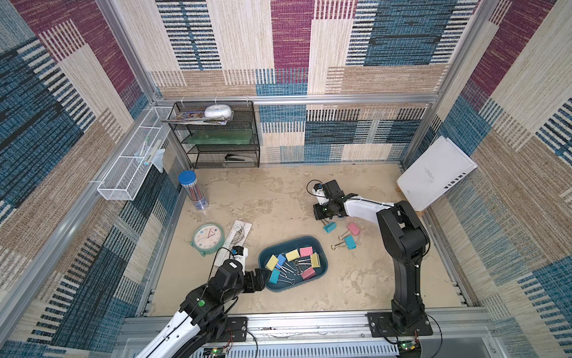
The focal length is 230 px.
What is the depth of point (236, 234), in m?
0.965
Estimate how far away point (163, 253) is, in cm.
97.9
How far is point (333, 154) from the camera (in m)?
1.238
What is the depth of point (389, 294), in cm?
81.7
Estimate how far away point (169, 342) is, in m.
0.504
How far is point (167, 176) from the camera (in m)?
1.065
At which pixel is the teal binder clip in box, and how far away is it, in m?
(275, 273), 0.846 m
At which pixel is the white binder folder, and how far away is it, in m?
(433, 173), 0.903 m
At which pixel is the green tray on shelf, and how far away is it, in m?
(226, 136), 0.987 m
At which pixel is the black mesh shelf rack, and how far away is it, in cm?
(213, 133), 109.7 cm
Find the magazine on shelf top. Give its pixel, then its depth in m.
(220, 116), 0.807 m
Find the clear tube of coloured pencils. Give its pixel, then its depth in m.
(187, 178), 0.929 m
